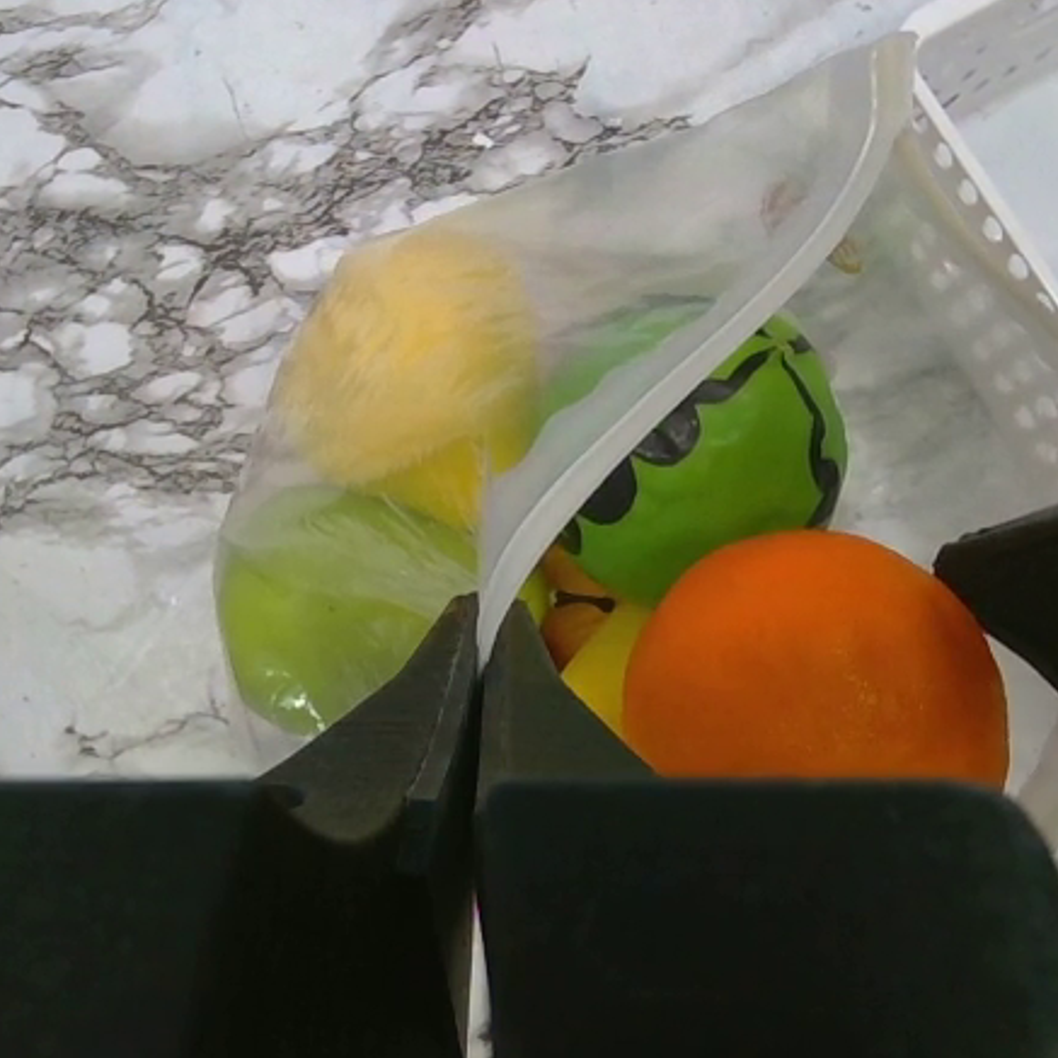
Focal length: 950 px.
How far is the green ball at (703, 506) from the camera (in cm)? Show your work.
Actual size ≈ 6.8 cm
Opposite edges: (610, 591), (829, 393)
Size in the image = sqrt((829 - 610)^2 + (591 - 393)^2) = 295 px
Distance from the camera = focal length * actual size / size in the image = 950 * 6.8 / 295 = 21.9 cm
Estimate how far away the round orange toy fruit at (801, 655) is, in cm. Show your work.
Actual size ≈ 6.9 cm
Opposite edges: (635, 650), (993, 661)
Size in the image = sqrt((993 - 635)^2 + (661 - 650)^2) = 358 px
Distance from the camera = focal length * actual size / size in the image = 950 * 6.9 / 358 = 18.3 cm
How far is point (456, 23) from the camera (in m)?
0.396
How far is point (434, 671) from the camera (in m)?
0.108
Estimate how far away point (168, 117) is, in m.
0.387
